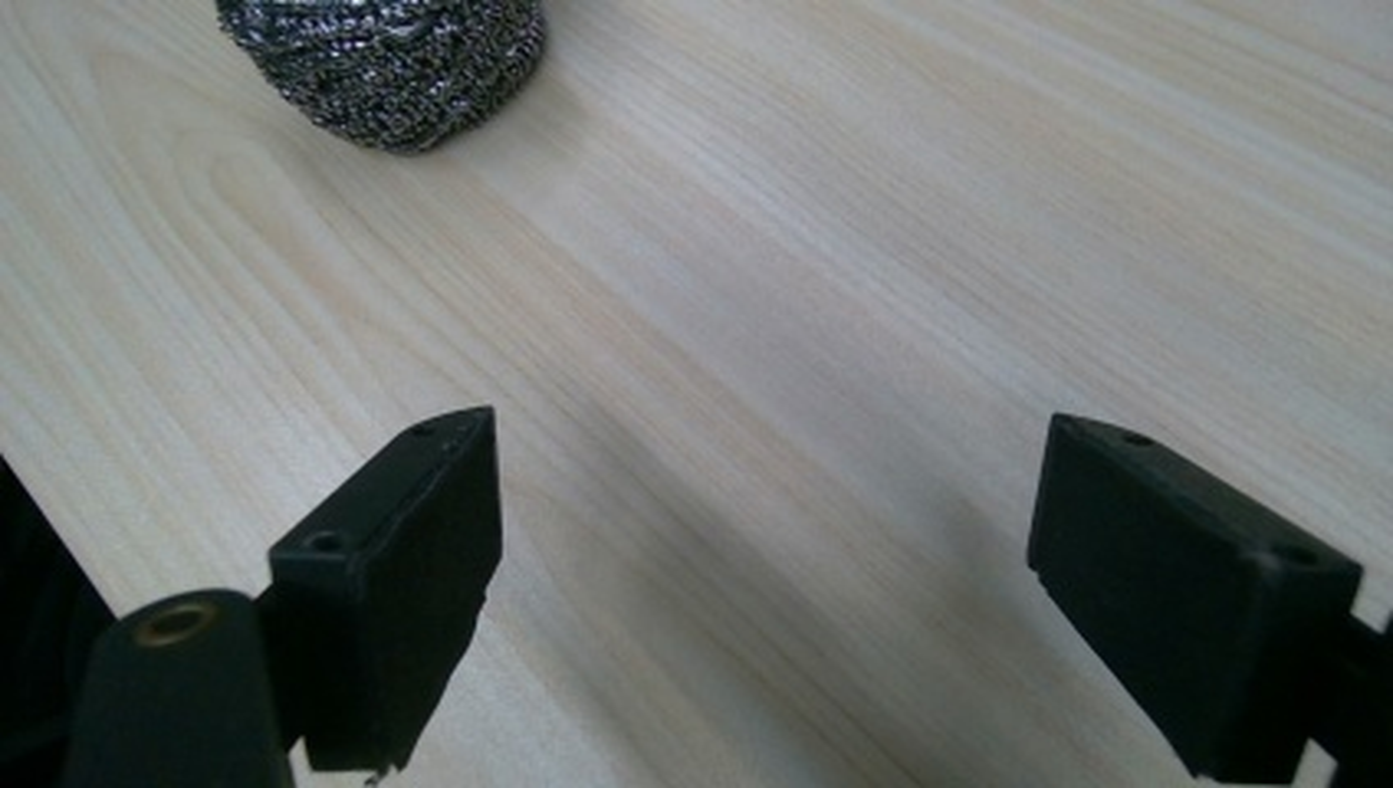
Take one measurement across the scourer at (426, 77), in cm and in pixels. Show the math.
True span ≈ 4.9 cm
Opposite edges: (264, 77), (527, 77)
Span in the image = 527 - 264 = 263 px
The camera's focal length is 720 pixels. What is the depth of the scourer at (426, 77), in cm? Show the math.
Depth = focal length * true span / span in the image = 720 * 4.9 / 263 = 13.4 cm
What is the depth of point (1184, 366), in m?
0.121
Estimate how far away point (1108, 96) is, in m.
0.135
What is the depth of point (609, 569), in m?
0.124
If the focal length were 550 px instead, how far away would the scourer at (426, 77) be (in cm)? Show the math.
Depth = focal length * true span / span in the image = 550 * 4.9 / 263 = 10.2 cm
